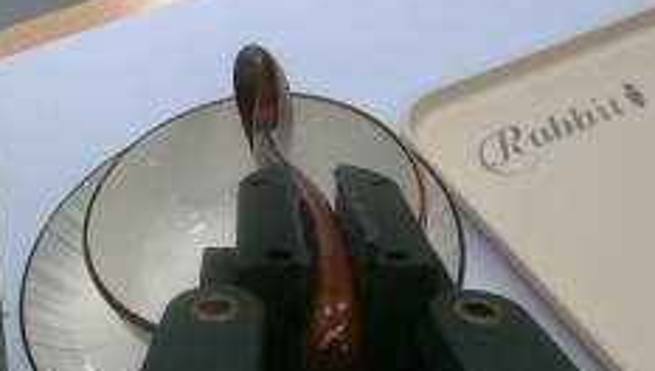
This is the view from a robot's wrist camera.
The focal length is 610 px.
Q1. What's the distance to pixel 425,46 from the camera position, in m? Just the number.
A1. 0.40

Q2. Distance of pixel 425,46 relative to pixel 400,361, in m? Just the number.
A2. 0.34

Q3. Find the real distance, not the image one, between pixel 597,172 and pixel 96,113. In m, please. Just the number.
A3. 0.29

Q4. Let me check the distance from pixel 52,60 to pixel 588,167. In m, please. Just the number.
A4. 0.36

